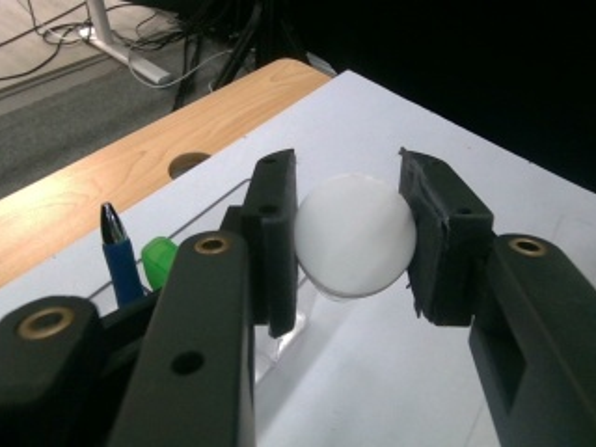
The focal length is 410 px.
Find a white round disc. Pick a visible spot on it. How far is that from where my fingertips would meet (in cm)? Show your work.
Where the fingertips would meet: at (338, 206), depth ≈ 10.8 cm
White round disc: at (354, 218), depth ≈ 10.1 cm
Forward = object depth - fingertip depth = 10.1 - 10.8 = -0.7 cm
Right of the fingertips ≈ 0.4 cm
Down from the fingertips ≈ 0.3 cm
Straight-line distance = √(forward² + right² + down²) = √((-0.7)² + 0.4² + 0.3²) = 0.9 cm
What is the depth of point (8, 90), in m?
1.46
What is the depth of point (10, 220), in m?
0.33
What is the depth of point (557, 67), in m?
0.94
